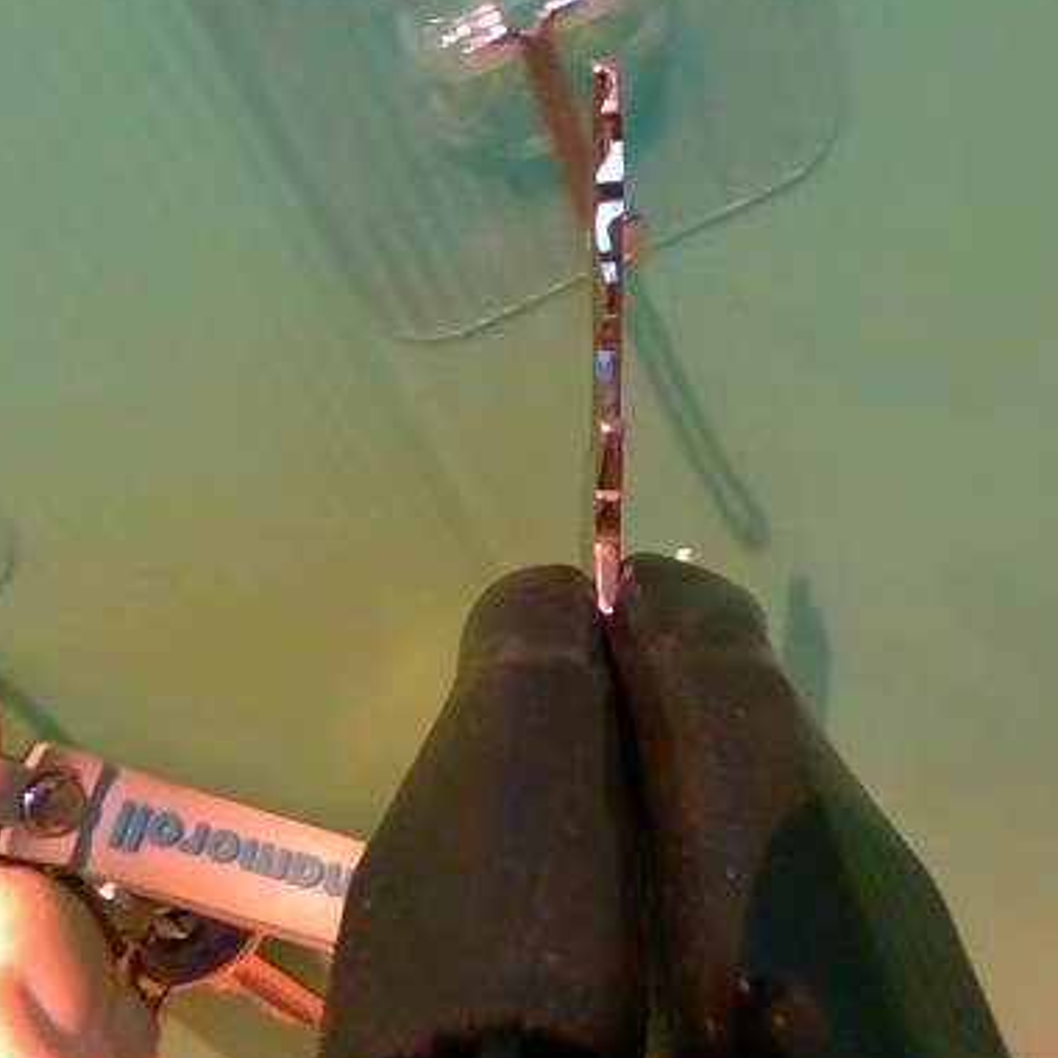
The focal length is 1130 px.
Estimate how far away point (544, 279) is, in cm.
11.9
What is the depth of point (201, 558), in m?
0.130
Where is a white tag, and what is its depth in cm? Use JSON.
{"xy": [190, 850], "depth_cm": 14.7}
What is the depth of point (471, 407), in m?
0.126
